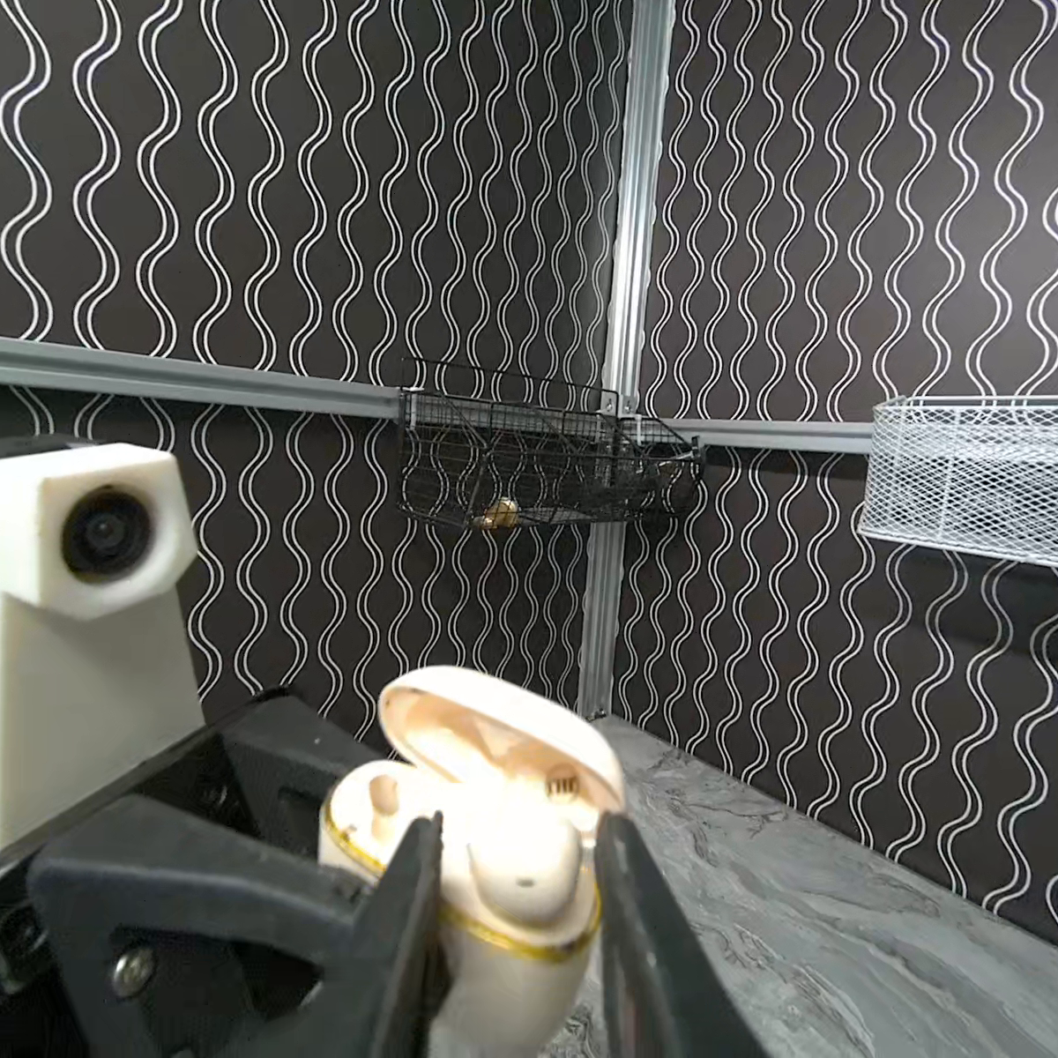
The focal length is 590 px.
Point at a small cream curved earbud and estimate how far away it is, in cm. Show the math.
Location: (524, 850)
Opposite edges: (469, 855), (578, 877)
Size in pixels = √((578 − 469)² + (877 − 855)²) = 111 px
Real size ≈ 1.7 cm
Distance from the camera = focal length × real size ÷ size in pixels = 590 × 1.7 ÷ 111 = 9.0 cm
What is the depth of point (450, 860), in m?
0.10
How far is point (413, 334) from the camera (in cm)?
64.8
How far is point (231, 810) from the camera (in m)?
0.15
